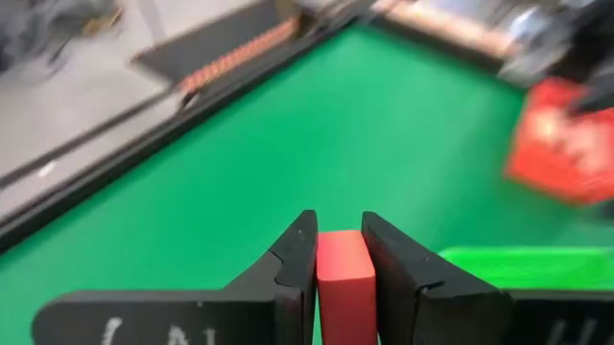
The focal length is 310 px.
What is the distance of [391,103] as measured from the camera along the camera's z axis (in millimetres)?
442

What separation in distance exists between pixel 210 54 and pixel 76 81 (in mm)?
742

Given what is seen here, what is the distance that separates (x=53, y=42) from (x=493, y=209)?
8.306 feet

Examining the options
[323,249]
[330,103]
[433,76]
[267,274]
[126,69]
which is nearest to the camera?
[267,274]

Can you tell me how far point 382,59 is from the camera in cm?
51.3

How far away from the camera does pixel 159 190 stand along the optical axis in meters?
0.320

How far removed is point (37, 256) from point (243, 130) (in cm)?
23.1

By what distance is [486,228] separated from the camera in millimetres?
321

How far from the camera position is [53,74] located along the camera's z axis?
1.718m

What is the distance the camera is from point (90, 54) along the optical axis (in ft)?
6.114

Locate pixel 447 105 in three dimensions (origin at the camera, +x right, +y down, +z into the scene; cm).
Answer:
(19.9, -10.1, 44.6)

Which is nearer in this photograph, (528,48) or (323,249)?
(323,249)

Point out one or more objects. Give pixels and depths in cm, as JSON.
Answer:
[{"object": "red block", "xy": [345, 287], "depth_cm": 7.4}]

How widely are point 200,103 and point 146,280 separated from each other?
222 mm

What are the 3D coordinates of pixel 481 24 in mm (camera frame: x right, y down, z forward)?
(339, -299, 608)

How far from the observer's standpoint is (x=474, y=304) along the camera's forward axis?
0.043m

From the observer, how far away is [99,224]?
290 millimetres

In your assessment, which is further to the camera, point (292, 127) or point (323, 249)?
point (292, 127)
